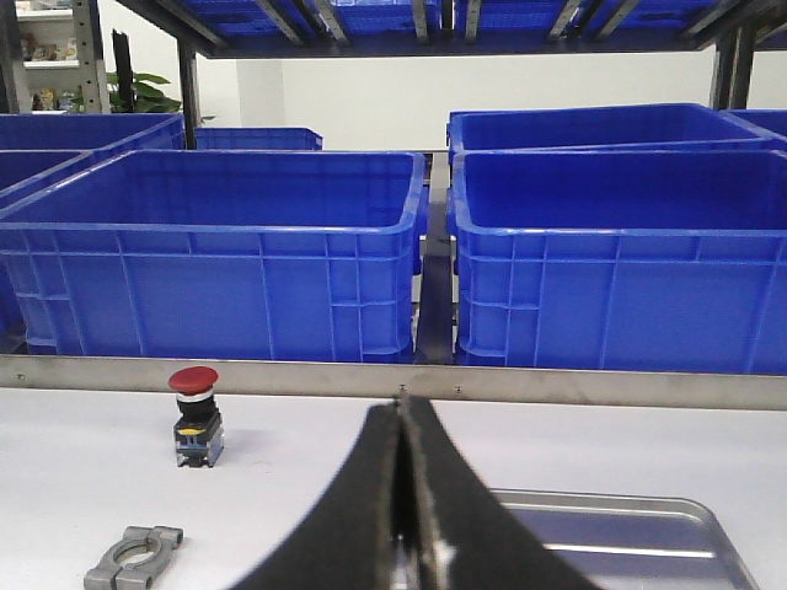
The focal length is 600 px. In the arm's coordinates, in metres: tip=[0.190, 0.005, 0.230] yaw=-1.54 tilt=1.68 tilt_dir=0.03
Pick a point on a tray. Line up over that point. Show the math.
Tray: pixel (628, 541)
Spot straight below the gripper: below the image
Error right in the image ≈ 0.146 m
Error up in the image ≈ 0.250 m
Image right, in the arm's axes = (cos(yaw), sin(yaw)) = (cos(-1.54), sin(-1.54)) = (0.031, -1.000)
Image up, in the arm's axes = (-sin(yaw), cos(yaw)) = (1.000, 0.031)
Move = error right * image right + error up * image up = 0.146 * (0.031, -1.000) + 0.250 * (1.000, 0.031) = (0.255, -0.138) m
New position = tip + move = (0.190, 0.005) + (0.255, -0.138) = (0.445, -0.133) m
Length of the move = sqrt(0.255^2 + (-0.138)^2) = 0.290 m
Already lined up (within 0.02 m)? 0.290 >= 0.02, so no
